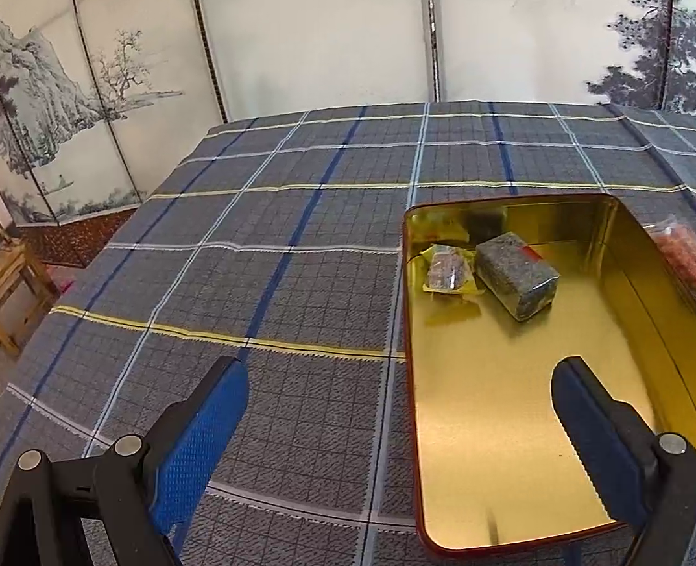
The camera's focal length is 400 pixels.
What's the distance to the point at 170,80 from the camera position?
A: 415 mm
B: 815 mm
B
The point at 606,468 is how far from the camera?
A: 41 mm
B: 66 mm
B
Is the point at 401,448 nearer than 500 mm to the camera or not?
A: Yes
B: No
A
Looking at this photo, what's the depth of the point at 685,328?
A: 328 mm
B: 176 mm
B
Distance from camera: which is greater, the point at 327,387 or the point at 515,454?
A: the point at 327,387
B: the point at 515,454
A
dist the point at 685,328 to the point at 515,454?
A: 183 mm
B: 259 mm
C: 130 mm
C
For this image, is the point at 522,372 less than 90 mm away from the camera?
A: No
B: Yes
A
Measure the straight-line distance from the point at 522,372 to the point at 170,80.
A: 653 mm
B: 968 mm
B
